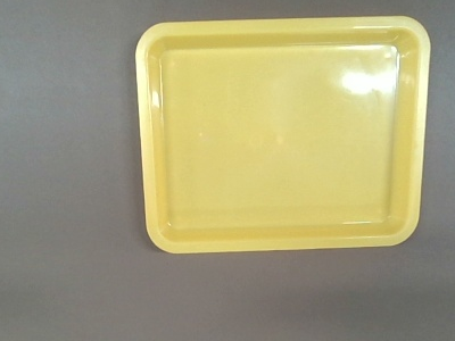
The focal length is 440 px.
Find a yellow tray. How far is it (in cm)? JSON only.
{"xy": [283, 124], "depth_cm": 53.8}
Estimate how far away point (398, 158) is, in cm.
54.2
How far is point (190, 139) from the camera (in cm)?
54.0
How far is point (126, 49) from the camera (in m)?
0.517
